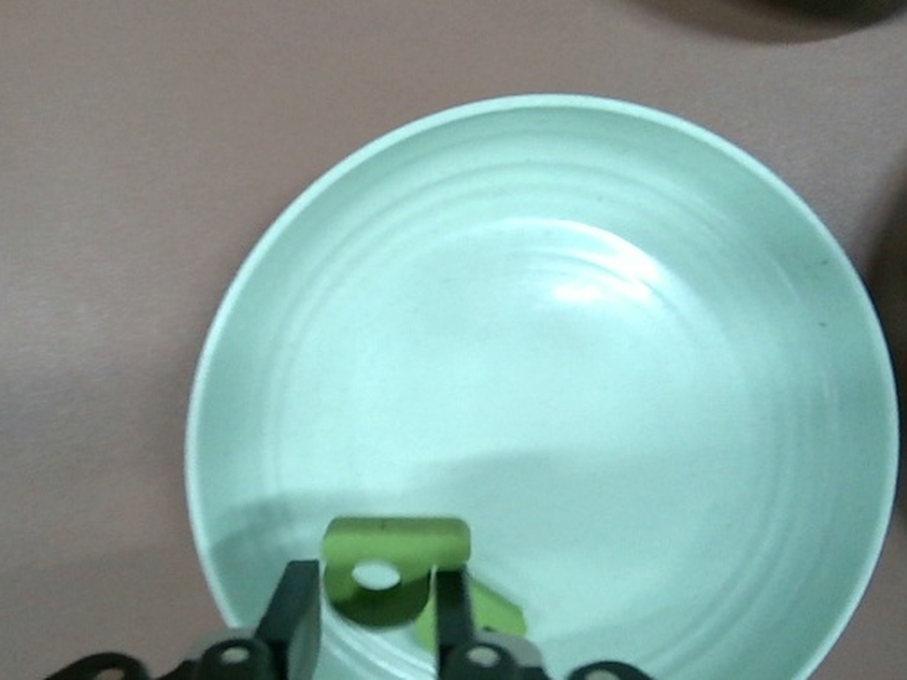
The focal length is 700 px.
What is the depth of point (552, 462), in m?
0.213
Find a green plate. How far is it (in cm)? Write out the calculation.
Location: (648, 370)
Edge pixels: (215, 317), (897, 466)
Apparent size = √((897 - 215)² + (466 - 317)²) = 698 px
Actual size ≈ 19.4 cm
Distance = focal length × actual size / apparent size = 700 × 19.4 / 698 = 19.5 cm
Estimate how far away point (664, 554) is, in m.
0.217
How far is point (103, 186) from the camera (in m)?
0.207
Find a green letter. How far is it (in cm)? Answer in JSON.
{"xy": [397, 565], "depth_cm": 15.6}
